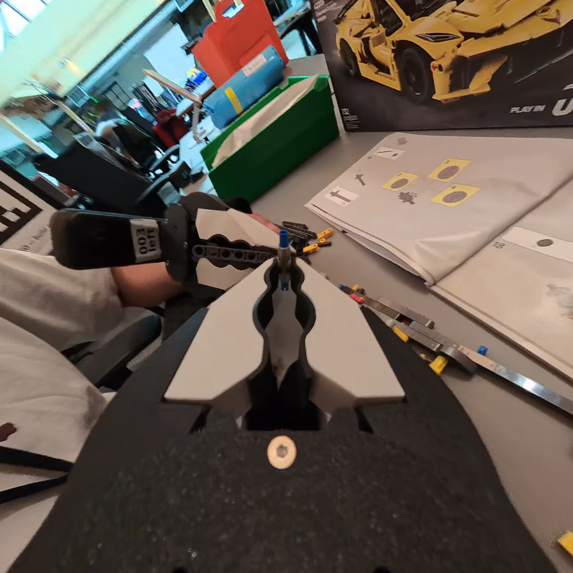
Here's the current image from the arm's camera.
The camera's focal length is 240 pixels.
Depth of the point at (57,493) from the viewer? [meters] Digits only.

0.212

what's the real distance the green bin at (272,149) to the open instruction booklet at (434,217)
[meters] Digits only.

0.339

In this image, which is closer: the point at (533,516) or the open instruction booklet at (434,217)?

point at (533,516)

